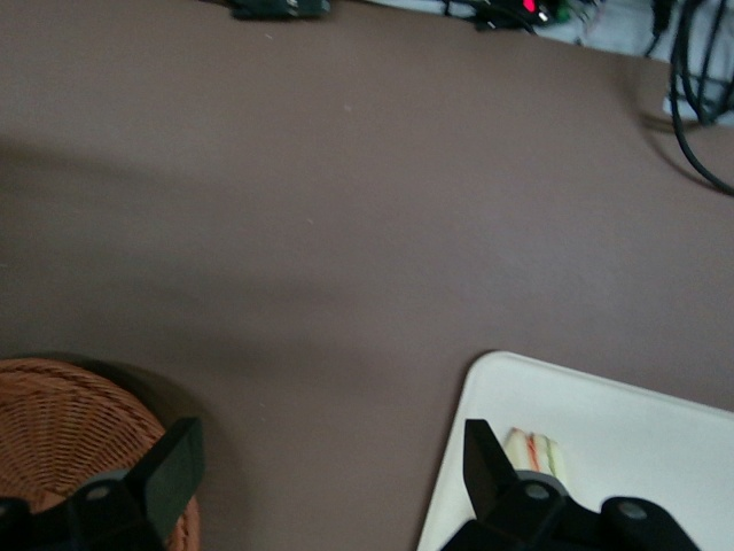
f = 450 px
Find the left/right offset of the basket seen at x=72, y=427 relative to the tips of the gripper. Roughly is fine. left: 264 millimeters
How much does the wrist need to advance for the fingertips to be even with the basket seen at x=72, y=427? Roughly is fine. approximately 233 millimeters
As viewed from the wrist camera, by how much is the basket seen at x=72, y=427 above or below the gripper's line? Roughly is fine. down: 124 millimeters
